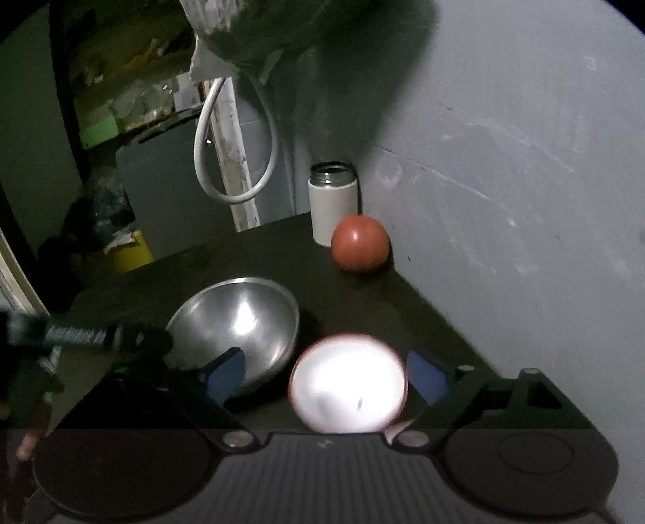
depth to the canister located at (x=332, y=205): 0.396 metres
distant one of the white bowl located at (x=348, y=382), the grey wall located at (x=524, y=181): the white bowl
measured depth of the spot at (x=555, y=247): 0.165 metres
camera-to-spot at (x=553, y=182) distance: 0.150 metres
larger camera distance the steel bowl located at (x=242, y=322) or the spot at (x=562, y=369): the steel bowl located at (x=242, y=322)
